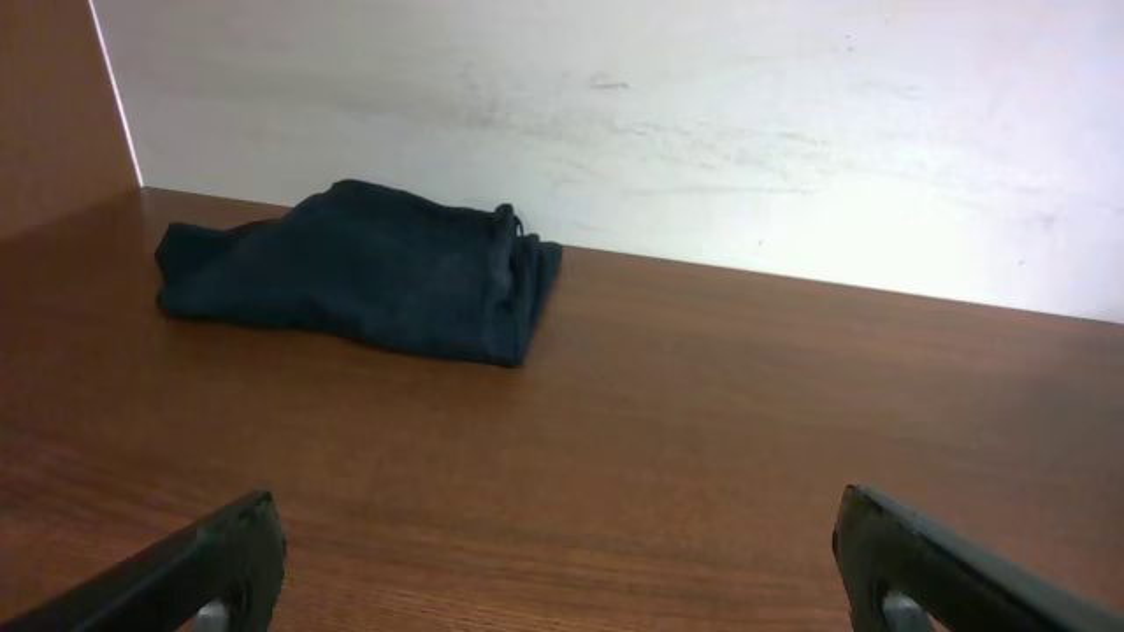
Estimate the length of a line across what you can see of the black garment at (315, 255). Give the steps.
Physical size ≈ 32.4 cm
Edge pixels: (167, 233), (548, 292)
Apparent size = √((548 - 167)² + (292 - 233)²) = 386 px
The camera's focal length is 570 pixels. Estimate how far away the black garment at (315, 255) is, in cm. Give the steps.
Distance from the camera = focal length · physical size / apparent size = 570 · 32.4 / 386 = 47.8 cm
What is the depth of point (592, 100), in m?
0.556
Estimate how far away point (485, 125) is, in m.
0.581
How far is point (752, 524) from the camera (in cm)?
32.3
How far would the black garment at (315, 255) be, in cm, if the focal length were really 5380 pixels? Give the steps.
Distance from the camera = focal length · physical size / apparent size = 5380 · 32.4 / 386 = 451.6 cm
